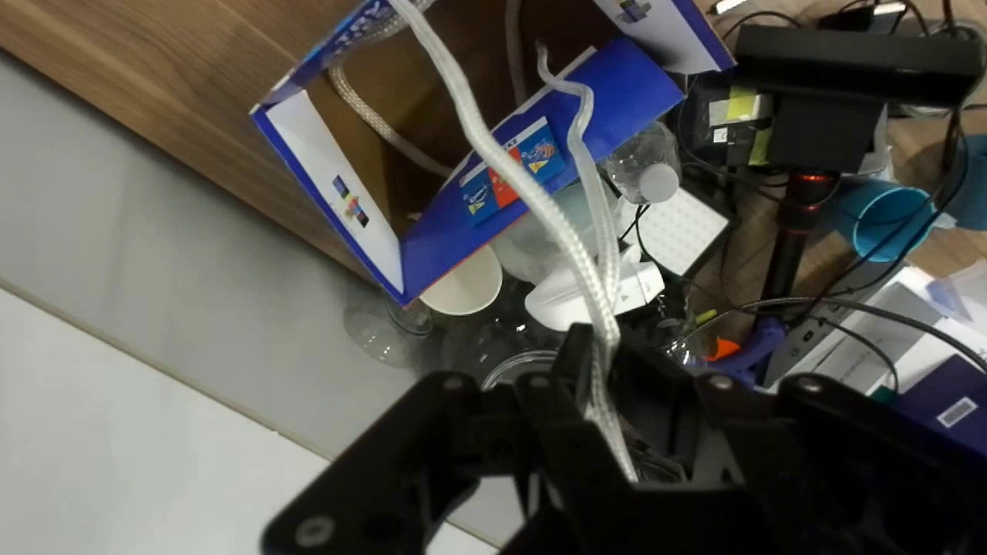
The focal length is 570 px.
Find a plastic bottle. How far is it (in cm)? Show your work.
Pixel: (642, 168)
Edge pixels: (620, 190), (675, 149)
Size in pixels = √((675 − 620)² + (190 − 149)²) = 69 px
Real size ≈ 5.2 cm
Depth = focal length × real size ÷ size in pixels = 570 × 5.2 ÷ 69 = 43.0 cm
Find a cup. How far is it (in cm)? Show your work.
Pixel: (879, 203)
Edge pixels: (851, 188), (911, 239)
Size in pixels = √((911 − 851)² + (239 − 188)²) = 79 px
Real size ≈ 7.6 cm
Depth = focal length × real size ÷ size in pixels = 570 × 7.6 ÷ 79 = 54.8 cm
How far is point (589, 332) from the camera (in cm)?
15.7
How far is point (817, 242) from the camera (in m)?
0.66
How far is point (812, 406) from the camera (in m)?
0.12
